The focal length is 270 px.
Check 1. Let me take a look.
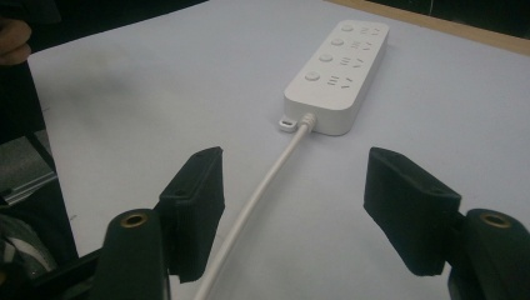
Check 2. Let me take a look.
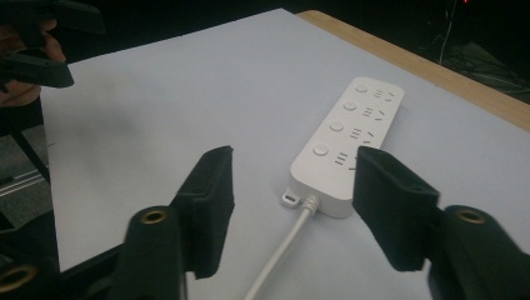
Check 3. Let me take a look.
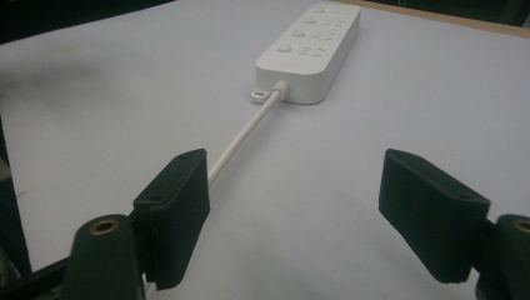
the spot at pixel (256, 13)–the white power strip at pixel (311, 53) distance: 26 centimetres
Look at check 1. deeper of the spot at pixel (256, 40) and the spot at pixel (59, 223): the spot at pixel (256, 40)
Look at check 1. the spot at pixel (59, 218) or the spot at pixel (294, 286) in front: the spot at pixel (294, 286)
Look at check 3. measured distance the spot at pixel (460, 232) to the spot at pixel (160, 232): 8 centimetres
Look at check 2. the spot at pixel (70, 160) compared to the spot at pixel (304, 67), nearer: the spot at pixel (70, 160)
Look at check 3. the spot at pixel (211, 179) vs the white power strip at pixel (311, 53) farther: the white power strip at pixel (311, 53)
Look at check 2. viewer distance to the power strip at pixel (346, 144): 28 centimetres
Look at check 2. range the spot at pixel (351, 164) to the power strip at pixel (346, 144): 3 centimetres
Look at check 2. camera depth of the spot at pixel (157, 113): 37 centimetres
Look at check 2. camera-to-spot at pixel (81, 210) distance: 27 centimetres
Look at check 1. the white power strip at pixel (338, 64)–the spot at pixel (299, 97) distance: 7 centimetres
